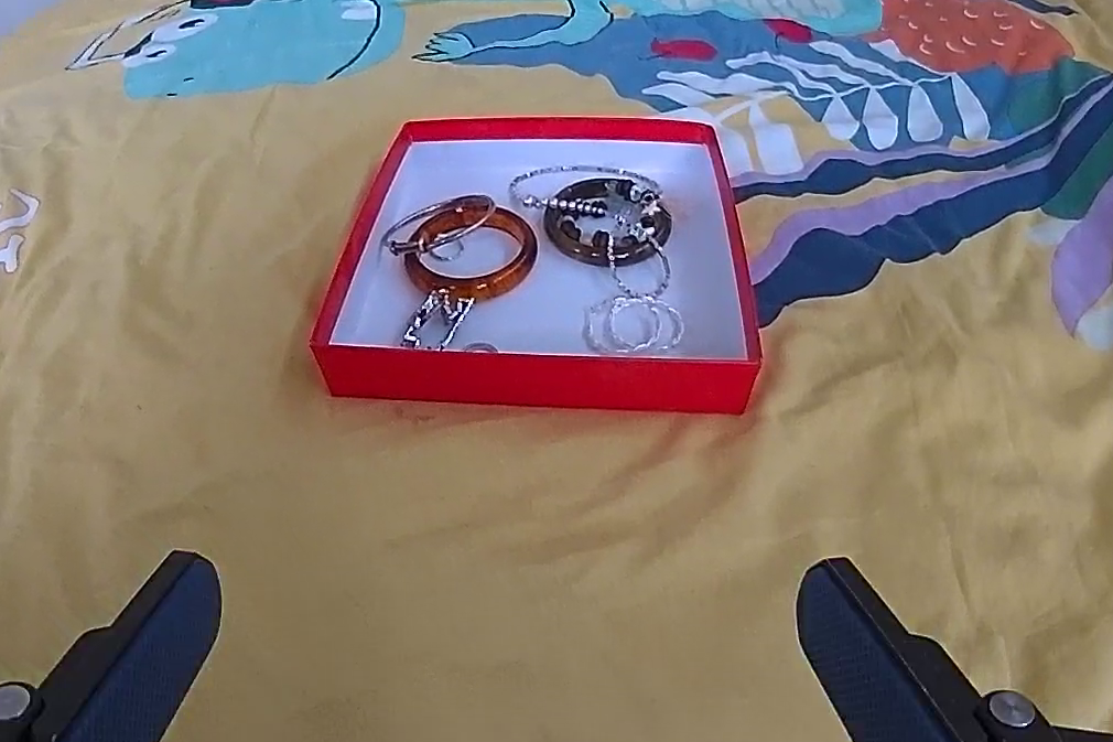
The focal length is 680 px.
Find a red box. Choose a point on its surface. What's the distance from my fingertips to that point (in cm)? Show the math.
Where the fingertips would meet: at (514, 551), depth ≈ 12.9 cm
Red box: at (356, 371), depth ≈ 31.1 cm
Forward = object depth - fingertip depth = 31.1 - 12.9 = 18.2 cm
Right of the fingertips ≈ -7.2 cm
Down from the fingertips ≈ -3.3 cm
Total distance = √(forward² + right² + down²) = √(18.2² + (-7.2)² + (-3.3)²) = 19.8 cm
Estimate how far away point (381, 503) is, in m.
0.283
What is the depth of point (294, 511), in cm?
28.0
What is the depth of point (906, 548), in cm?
25.3
